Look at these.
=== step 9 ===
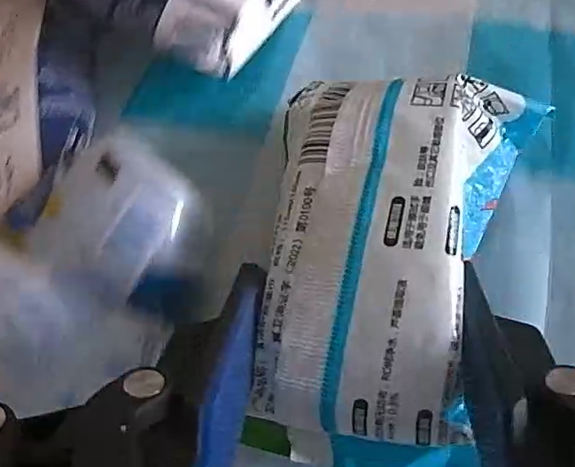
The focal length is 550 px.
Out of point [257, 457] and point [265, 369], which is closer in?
point [265, 369]
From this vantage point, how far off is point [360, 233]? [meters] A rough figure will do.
0.10m
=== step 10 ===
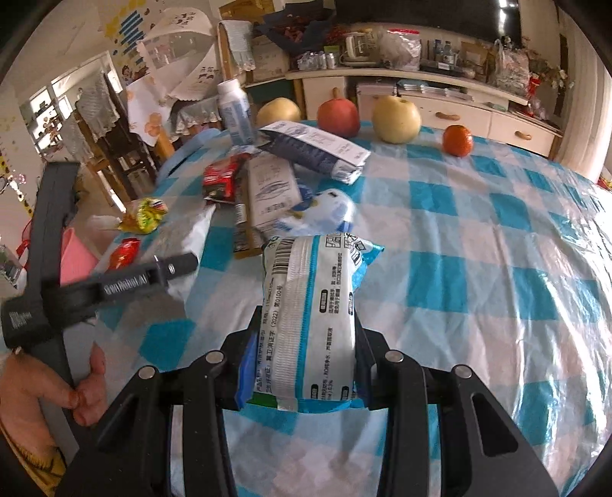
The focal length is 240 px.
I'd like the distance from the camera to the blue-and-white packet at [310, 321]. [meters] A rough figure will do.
0.09m
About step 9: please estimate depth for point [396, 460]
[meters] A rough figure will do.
0.10m
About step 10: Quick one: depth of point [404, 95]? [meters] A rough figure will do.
0.98m
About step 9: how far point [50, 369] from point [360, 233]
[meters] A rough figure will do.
0.08m
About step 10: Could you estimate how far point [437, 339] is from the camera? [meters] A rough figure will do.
0.15m
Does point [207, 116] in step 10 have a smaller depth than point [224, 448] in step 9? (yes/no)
no
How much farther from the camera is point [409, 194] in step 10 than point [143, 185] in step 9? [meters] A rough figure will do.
0.12m
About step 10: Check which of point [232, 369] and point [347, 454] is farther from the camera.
point [347, 454]
